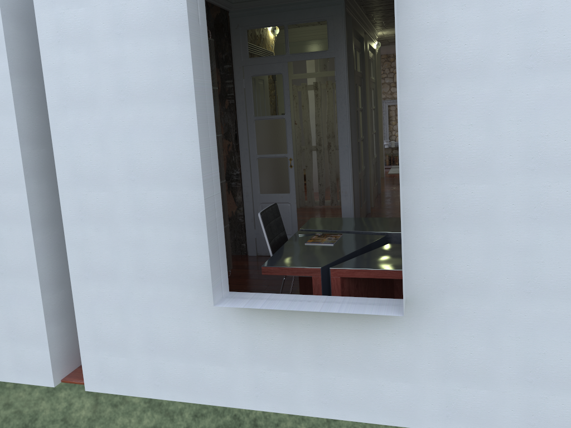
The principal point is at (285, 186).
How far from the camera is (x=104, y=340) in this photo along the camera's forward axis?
3.01m

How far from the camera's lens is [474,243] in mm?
2322

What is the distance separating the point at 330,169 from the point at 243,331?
5767 millimetres

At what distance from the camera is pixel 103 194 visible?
2845mm

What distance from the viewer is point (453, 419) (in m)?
2.49

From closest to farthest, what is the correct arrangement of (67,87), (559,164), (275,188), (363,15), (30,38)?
(559,164) → (67,87) → (30,38) → (275,188) → (363,15)

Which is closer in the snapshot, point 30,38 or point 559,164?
point 559,164

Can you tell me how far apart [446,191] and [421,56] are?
637 mm

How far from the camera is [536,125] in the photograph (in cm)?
217

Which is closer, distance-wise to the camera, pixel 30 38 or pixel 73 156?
pixel 73 156

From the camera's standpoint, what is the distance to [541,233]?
88.0 inches

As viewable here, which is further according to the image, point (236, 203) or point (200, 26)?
point (236, 203)

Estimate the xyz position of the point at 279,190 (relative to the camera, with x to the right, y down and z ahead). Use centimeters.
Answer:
(-7, 4, 561)

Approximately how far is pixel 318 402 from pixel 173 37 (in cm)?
210

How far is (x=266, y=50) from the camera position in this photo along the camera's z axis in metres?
5.40

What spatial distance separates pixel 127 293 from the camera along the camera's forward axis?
2909mm

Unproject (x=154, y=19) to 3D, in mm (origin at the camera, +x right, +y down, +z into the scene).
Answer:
(-685, -876, 2585)

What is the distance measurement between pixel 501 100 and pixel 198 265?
1755mm

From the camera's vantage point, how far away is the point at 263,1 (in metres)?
5.24

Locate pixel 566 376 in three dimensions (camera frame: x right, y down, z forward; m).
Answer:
(1.31, 0.89, 2.30)

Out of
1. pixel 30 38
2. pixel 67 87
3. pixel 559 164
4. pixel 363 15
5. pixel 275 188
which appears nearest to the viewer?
pixel 559 164

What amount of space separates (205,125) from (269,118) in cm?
307

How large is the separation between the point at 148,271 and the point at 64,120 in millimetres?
990
